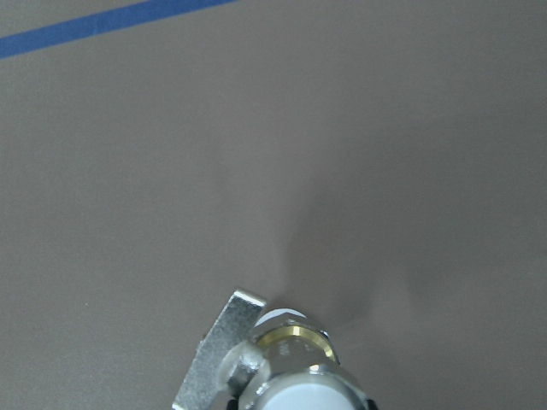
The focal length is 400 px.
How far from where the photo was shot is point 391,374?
8.33 inches

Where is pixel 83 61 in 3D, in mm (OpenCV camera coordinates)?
(-100, -77, 208)

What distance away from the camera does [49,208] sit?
212 mm

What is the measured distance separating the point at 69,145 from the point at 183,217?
7.1cm

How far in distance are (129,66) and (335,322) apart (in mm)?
174

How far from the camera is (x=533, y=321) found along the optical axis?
0.210 meters

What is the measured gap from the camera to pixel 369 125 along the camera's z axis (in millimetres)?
207

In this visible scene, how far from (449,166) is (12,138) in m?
0.232

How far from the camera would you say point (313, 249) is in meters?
0.210

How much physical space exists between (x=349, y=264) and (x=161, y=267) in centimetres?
10.1

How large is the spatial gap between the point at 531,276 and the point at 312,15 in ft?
0.586

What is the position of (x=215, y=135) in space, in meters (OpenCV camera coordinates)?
(-0.030, -0.037, 0.208)

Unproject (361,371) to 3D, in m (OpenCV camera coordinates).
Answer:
(0.047, 0.089, 0.213)

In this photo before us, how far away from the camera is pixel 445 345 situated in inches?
8.31

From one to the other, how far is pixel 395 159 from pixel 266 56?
8.6cm

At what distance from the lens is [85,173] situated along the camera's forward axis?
0.690 ft

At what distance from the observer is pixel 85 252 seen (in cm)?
21.3

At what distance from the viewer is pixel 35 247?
0.213m
